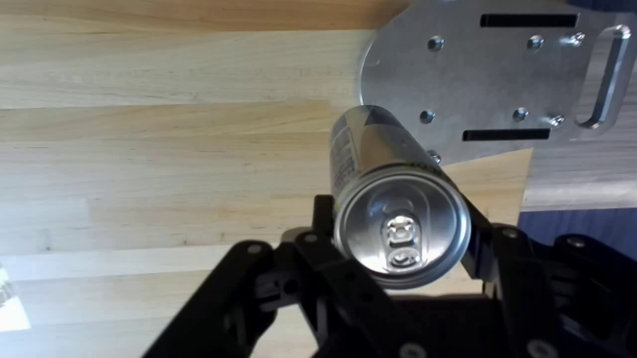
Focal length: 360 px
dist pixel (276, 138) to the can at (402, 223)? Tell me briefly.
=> Looks like 26.9 cm.
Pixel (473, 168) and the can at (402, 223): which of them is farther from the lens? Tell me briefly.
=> Pixel (473, 168) is further.
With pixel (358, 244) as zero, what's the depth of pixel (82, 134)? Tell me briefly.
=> 22.8 cm more distance.
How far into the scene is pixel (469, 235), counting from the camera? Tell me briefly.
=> It's roughly 13.8 cm from the lens.
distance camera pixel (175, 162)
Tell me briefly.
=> Depth: 39.3 cm.
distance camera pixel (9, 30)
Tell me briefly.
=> Depth: 33.4 cm.
